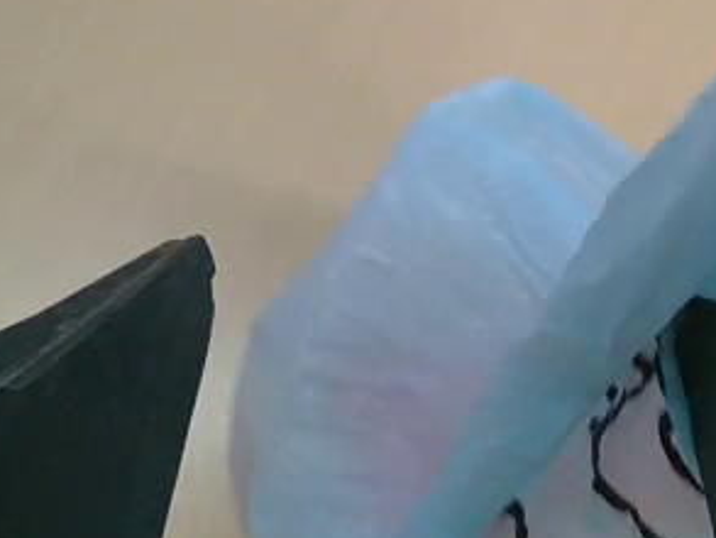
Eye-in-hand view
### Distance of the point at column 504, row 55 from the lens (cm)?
37.2 cm.

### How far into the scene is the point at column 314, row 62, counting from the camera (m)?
The depth is 0.363 m.

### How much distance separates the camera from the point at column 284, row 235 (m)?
The point at column 284, row 235 sits about 0.344 m away.

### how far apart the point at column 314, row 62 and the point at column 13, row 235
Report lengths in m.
It's about 0.121 m.

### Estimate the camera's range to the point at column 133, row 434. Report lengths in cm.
Maybe 12.9 cm.

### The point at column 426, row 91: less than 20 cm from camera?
Nope

